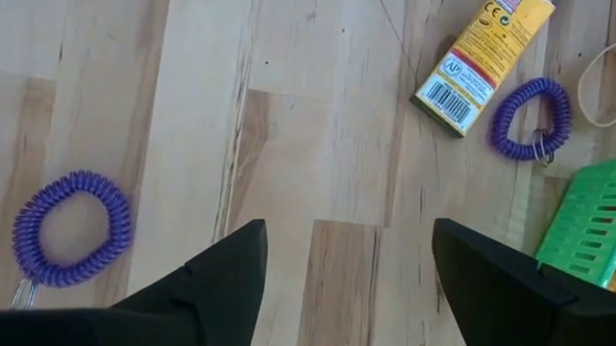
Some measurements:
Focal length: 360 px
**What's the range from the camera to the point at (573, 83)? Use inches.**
8.6 inches.

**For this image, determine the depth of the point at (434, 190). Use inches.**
8.0 inches.

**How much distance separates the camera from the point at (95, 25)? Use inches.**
6.9 inches.

